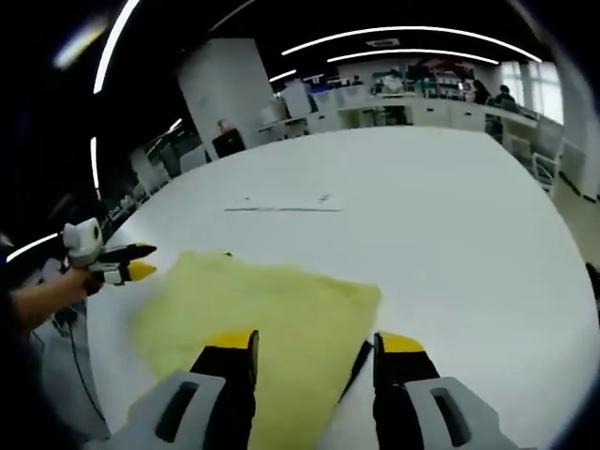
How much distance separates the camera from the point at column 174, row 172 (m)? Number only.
3.927

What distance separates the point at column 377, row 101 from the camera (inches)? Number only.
65.2

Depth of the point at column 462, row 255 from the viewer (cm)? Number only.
17.4

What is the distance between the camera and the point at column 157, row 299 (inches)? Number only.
9.7

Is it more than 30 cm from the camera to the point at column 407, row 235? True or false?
False

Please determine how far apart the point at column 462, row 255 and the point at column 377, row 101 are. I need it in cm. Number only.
217.1

